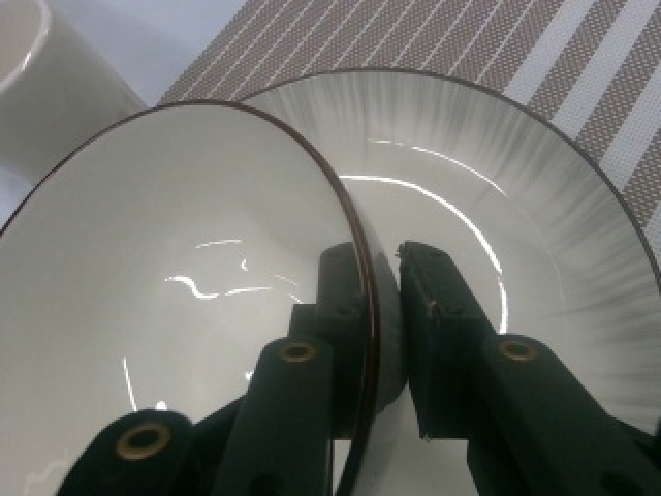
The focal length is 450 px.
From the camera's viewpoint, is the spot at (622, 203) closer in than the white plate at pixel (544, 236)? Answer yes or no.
Yes
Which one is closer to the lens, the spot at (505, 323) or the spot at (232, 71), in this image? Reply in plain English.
It's the spot at (505, 323).
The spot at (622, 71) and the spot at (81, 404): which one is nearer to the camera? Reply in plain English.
It's the spot at (81, 404).
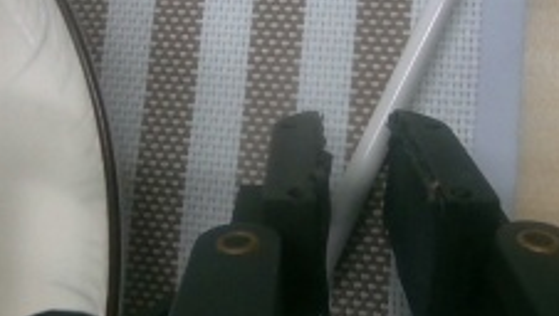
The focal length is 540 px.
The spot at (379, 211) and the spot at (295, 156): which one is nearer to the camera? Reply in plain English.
It's the spot at (295, 156).
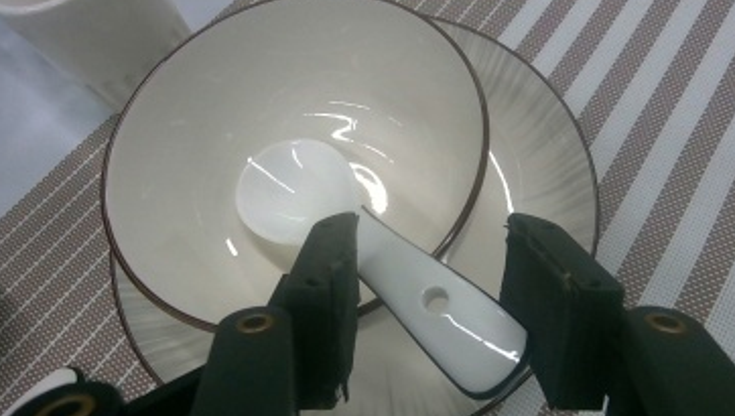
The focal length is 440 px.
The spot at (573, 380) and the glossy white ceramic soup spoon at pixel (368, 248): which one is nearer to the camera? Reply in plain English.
It's the spot at (573, 380).
